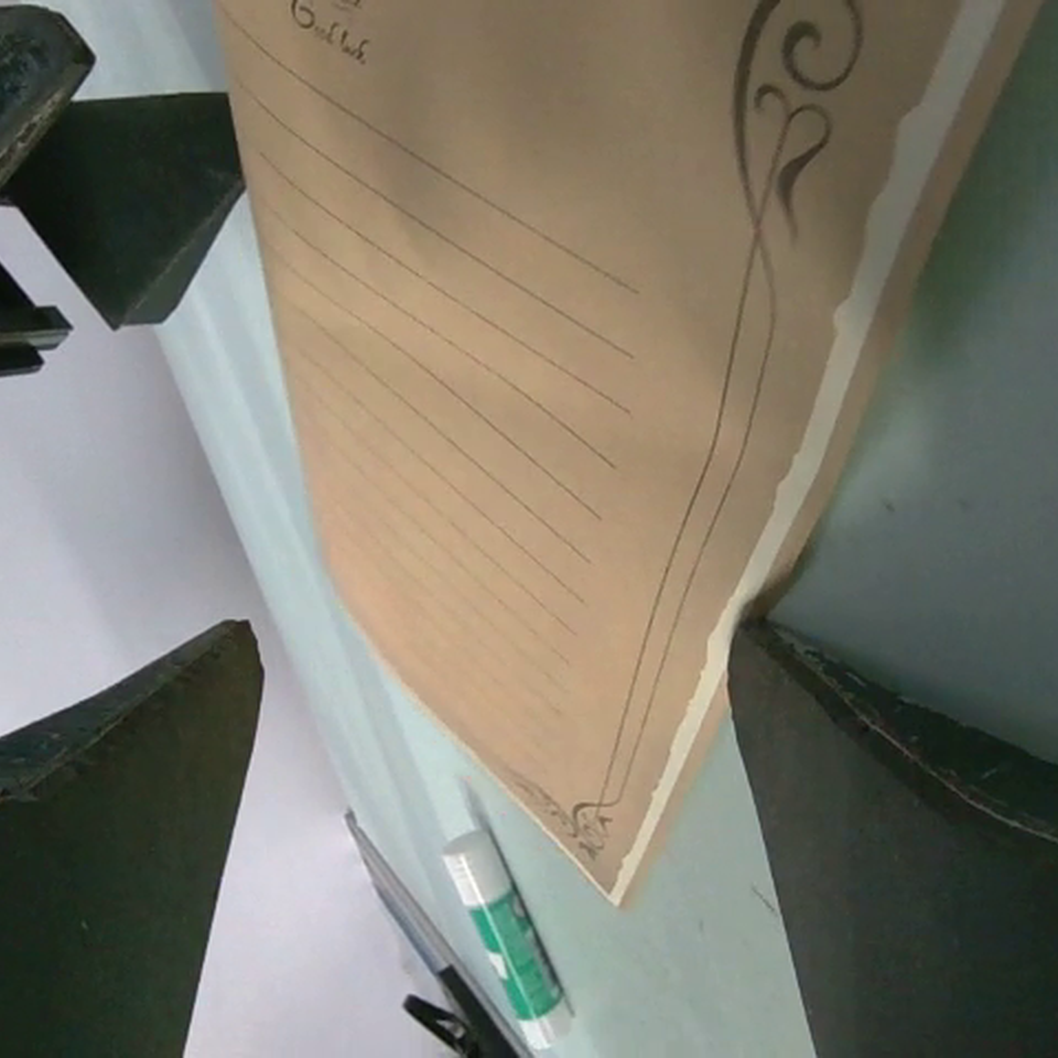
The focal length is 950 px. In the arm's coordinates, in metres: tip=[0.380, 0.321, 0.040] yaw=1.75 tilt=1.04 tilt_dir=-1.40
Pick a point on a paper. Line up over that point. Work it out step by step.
Paper: pixel (602, 199)
Going straight down, the gripper lands at: (646, 567)
Offset right in the image ~ -0.020 m
Offset up in the image ~ 0.058 m
Image right, in the arm's axes = (cos(yaw), sin(yaw)) = (cos(1.75), sin(1.75)) = (-0.178, 0.984)
Image up, in the arm's axes = (-sin(yaw), cos(yaw)) = (-0.984, -0.178)
Move = offset right * image right + offset up * image up = -0.020 * (-0.178, 0.984) + 0.058 * (-0.984, -0.178) = (-0.054, -0.030) m
New position = tip + move = (0.380, 0.321) + (-0.054, -0.030) = (0.326, 0.291) m
Length of the move = sqrt((-0.054)**2 + (-0.030)**2) = 0.062 m
Already lined up (within 0.02 m)? 0.062 >= 0.02, so no
